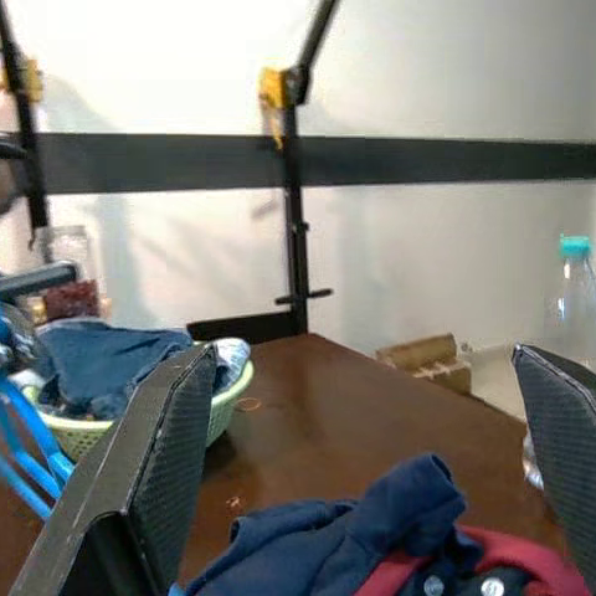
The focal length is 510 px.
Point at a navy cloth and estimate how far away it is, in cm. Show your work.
Location: (304, 546)
Edge pixels: (224, 553), (463, 511)
Apparent size = √((463 − 224)² + (553 − 511)²) = 243 px
Real size ≈ 14.8 cm
Distance from the camera = focal length × real size / apparent size = 510 × 14.8 / 243 = 31.1 cm
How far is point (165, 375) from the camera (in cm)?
9.2
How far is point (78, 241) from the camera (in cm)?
110.8
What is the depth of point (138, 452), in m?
0.07
